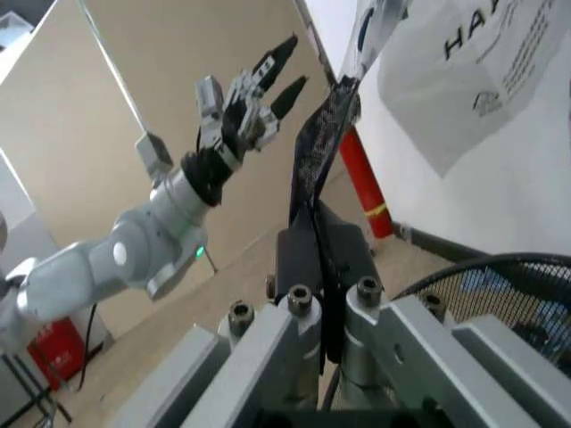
> Is the spot at pixel x=71, y=126 at less than 4 m from the camera?
Yes.
> The spot at pixel x=241, y=30 — depth?
It's 1.9 m away.
> Taking 0.7 m as the threshold, is the spot at pixel x=552, y=78 beyond it from the camera?
No.
> Can you tell how far the spot at pixel x=295, y=23 is from the camera?
1.9 m from the camera.
> The spot at pixel x=208, y=272 or the spot at pixel x=141, y=69: which one is farther away from the camera?
It's the spot at pixel x=208, y=272.
> How far does the spot at pixel x=397, y=287 lie from the point of view of this shot?
Roughly 0.8 m from the viewpoint.
